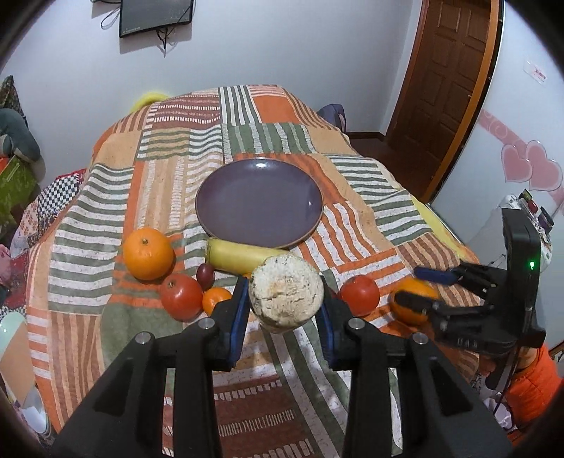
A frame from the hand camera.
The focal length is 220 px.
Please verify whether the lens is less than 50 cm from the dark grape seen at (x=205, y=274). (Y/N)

Y.

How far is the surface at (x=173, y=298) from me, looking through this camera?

I'd say 18.5 cm.

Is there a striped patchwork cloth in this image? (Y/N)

Y.

